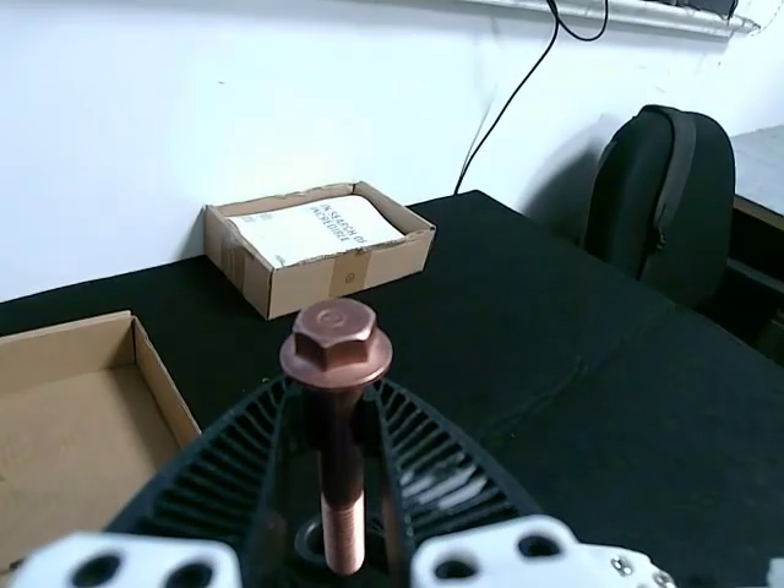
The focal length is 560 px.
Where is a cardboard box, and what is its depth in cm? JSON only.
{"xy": [282, 290], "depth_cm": 43.8}
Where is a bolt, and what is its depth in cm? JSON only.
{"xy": [336, 352], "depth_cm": 10.6}
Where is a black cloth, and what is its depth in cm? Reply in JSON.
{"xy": [632, 415], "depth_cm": 46.0}
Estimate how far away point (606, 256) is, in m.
0.896
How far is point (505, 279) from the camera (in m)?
0.597
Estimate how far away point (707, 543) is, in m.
0.370
